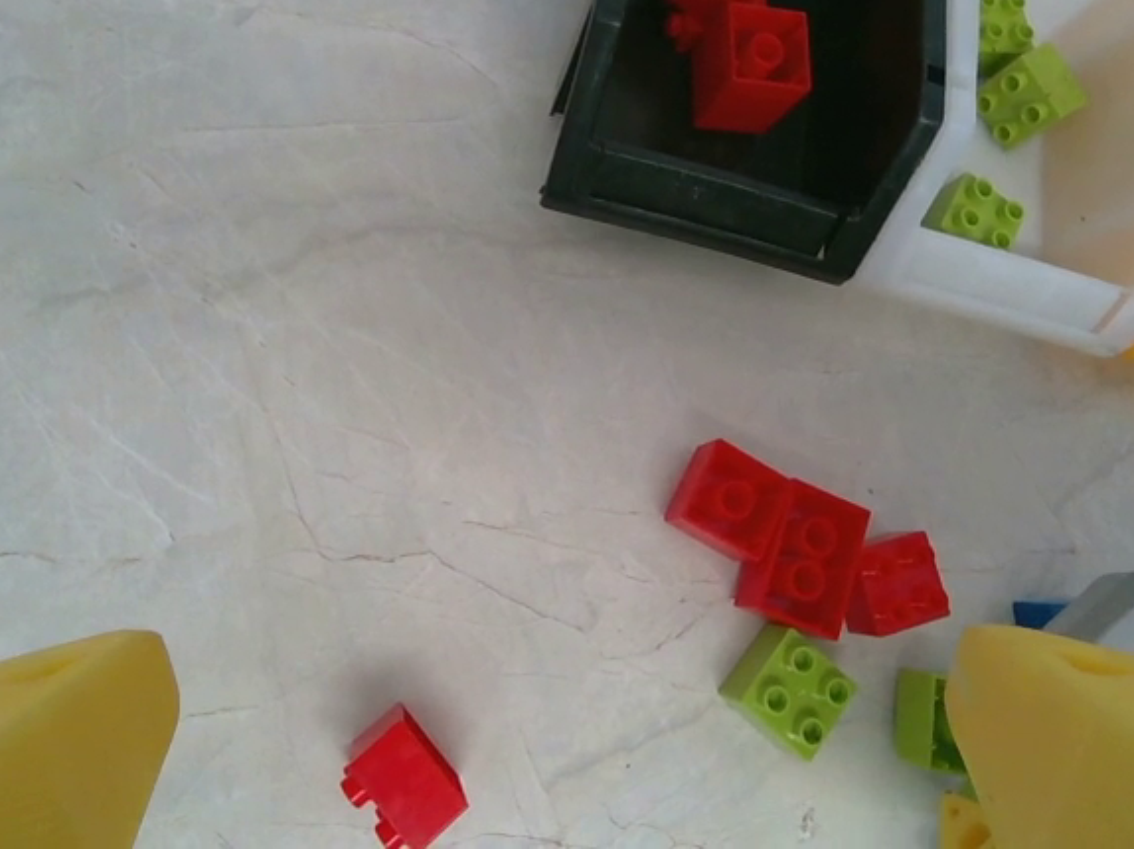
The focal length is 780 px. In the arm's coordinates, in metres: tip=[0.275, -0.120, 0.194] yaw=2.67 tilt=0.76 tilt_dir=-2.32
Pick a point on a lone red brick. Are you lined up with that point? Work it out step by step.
Lone red brick: pixel (404, 774)
Going straight down, the gripper lands at: (425, 622)
Error right in the image ~ -0.007 m
Error up in the image ~ -0.042 m
Image right, in the arm's axes = (cos(yaw), sin(yaw)) = (cos(2.67), sin(2.67)) = (-0.891, 0.454)
Image up, in the arm's axes = (-sin(yaw), cos(yaw)) = (-0.454, -0.891)
Move = error right * image right + error up * image up = -0.007 * (-0.891, 0.454) + (-0.042) * (-0.454, -0.891) = (0.025, 0.034) m
Target = tip + move = (0.275, -0.120) + (0.025, 0.034) = (0.300, -0.086) m
Distance to move = sqrt(0.025**2 + 0.034**2) = 0.042 m
Lined up (within 0.02 m)? 0.042 >= 0.02, so no
